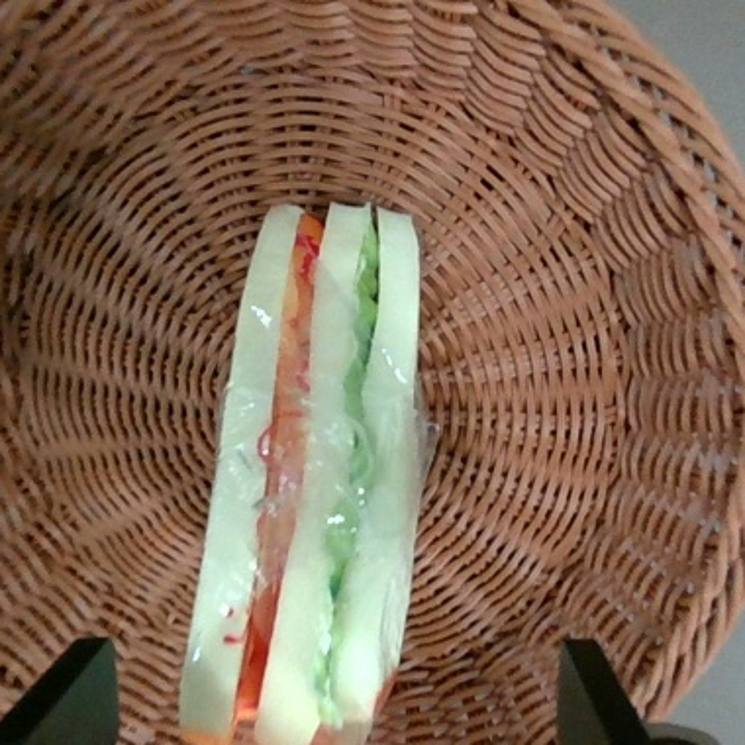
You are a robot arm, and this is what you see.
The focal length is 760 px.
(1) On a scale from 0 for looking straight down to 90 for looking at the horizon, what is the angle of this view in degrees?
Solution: 13
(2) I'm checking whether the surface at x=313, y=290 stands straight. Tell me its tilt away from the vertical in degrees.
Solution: 45
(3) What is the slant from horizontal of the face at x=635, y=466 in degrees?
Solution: 61
